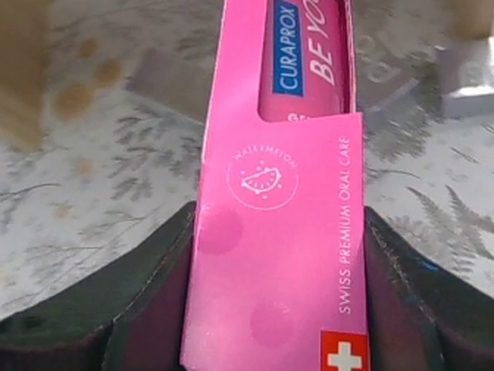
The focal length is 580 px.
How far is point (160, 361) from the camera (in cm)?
9.2
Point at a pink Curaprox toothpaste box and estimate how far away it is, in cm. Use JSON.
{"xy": [275, 331], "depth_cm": 11.0}
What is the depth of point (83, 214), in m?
0.475
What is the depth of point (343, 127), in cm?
13.4
